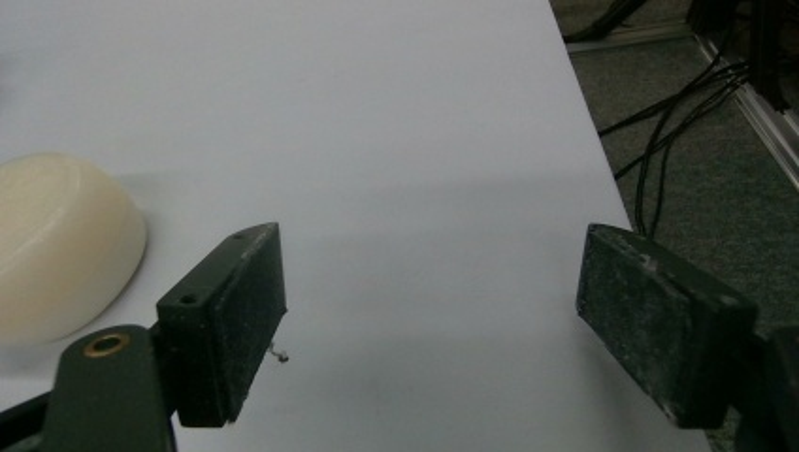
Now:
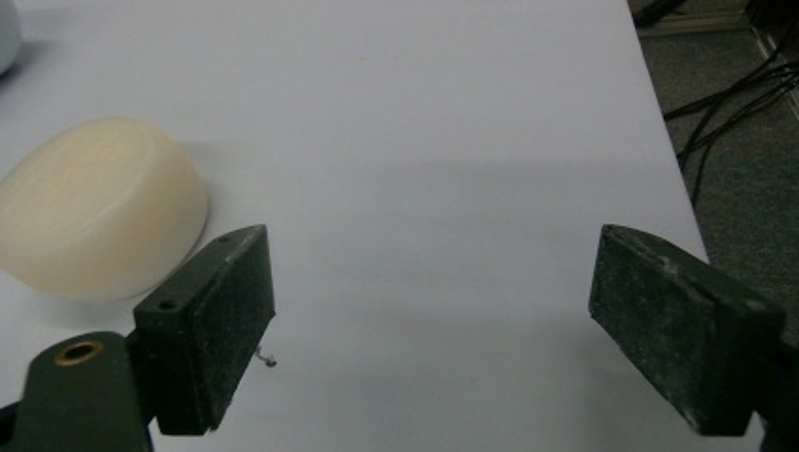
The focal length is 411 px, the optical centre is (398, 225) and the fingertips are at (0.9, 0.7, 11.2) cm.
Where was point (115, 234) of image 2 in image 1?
[37, 271]
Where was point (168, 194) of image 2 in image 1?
[97, 226]
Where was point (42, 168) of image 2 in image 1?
out of view
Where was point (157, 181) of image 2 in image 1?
[83, 213]
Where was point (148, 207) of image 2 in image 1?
[73, 241]
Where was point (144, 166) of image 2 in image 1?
[68, 199]
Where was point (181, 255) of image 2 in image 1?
[114, 291]
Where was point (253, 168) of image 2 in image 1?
[195, 196]
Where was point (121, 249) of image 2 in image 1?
[44, 286]
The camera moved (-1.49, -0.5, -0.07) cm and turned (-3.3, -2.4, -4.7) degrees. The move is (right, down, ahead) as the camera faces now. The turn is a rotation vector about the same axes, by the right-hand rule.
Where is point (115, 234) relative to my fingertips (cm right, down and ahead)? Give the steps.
Same point in image 1: (37, 271)
Lens distortion: small
Corrected for the turn = (37, 271) rotated by (3.3, 2.4, 4.7) degrees = (66, 218)
Shift in x = 66 - 115 = -49 px
Pixels from centre = 66 - 398 = -332 px
Depth = (focal length * move right - pixels from centre * move ahead) / shift = (411 * (-1.49) - (-332) * (-0.07)) / (-49) = (-612.39 - 23.24) / (-49) = -635.63 / (-49) = 13.0 cm
Right of the camera = (x - centre x) * depth / focal length = (115 - 398) * 13.0 / 411 = -9.0 cm
Down from the camera = (y - centre y) * depth / focal length = (234 - 225) * 13.0 / 411 = 0.3 cm
From the fingertips = (right, down, depth) - fingertips = (-9.0, 0.3, 13.0) - (0.9, 0.7, 11.2) = (-9.9, -0.4, 1.8) cm
Between the fingers? no
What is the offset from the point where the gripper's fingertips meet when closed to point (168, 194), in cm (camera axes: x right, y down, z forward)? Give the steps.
Same point in image 1: (97, 226)
Lens distortion: small
Corrected for the turn = (97, 226) rotated by (3.3, 2.4, 4.7) degrees = (124, 179)
Shift in x = 124 - 168 = -44 px
Pixels from centre = 124 - 398 = -274 px
Depth = (focal length * move right - pixels from centre * move ahead) / shift = (411 * (-1.49) - (-274) * (-0.07)) / (-44) = (-612.39 - 19.18) / (-44) = -631.57 / (-44) = 14.4 cm
Right of the camera = (x - centre x) * depth / focal length = (168 - 398) * 14.4 / 411 = -8.1 cm
Down from the camera = (y - centre y) * depth / focal length = (194 - 225) * 14.4 / 411 = -1.1 cm
From the fingertips = (right, down, depth) - fingertips = (-8.1, -1.1, 14.4) - (0.9, 0.7, 11.2) = (-9.0, -1.8, 3.2) cm
Between the fingers? no
